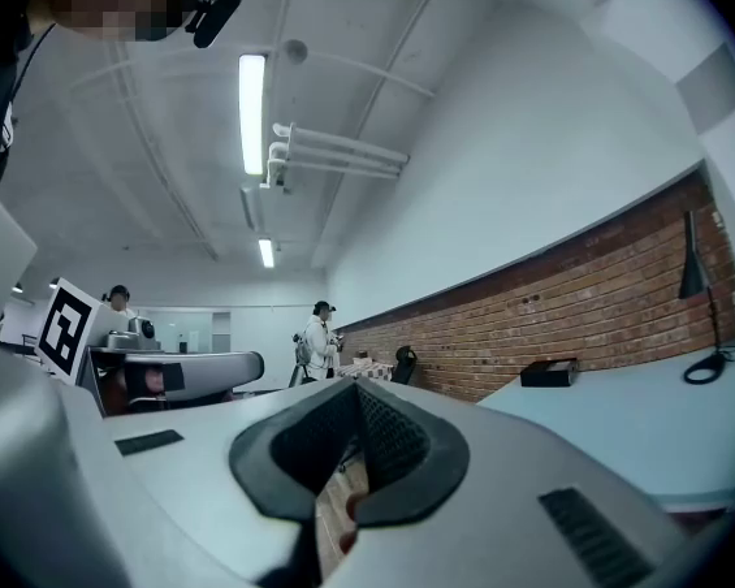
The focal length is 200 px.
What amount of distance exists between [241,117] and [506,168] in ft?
6.47

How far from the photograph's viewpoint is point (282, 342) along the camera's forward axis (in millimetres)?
4450

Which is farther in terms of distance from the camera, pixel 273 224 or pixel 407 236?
pixel 273 224

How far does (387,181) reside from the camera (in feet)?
6.95

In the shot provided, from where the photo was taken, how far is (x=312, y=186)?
2460mm

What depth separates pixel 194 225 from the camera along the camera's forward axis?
2790 mm

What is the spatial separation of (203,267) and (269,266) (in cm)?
201.7

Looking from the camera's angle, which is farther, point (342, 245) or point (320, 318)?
point (342, 245)

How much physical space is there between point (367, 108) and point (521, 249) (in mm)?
1741

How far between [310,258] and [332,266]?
2.163 ft

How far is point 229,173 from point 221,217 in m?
1.13

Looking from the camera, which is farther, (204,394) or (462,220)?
(462,220)

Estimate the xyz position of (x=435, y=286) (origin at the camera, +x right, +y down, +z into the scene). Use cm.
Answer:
(54.8, -5.5, 155.2)

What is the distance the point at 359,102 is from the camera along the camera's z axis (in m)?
1.42

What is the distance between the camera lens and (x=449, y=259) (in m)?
1.40

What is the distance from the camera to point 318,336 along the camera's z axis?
2.44m

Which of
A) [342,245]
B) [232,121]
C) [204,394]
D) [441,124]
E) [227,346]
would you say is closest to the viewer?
[204,394]

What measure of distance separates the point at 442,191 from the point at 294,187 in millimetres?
1647

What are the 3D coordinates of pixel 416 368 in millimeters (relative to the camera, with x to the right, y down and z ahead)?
(522, 788, 1990)

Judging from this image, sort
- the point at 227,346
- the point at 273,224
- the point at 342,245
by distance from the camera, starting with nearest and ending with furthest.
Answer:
the point at 273,224
the point at 342,245
the point at 227,346

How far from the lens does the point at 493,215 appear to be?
1027mm

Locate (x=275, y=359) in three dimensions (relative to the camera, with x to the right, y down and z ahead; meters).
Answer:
(-2.175, 1.589, 4.293)

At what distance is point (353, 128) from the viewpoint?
5.619 feet
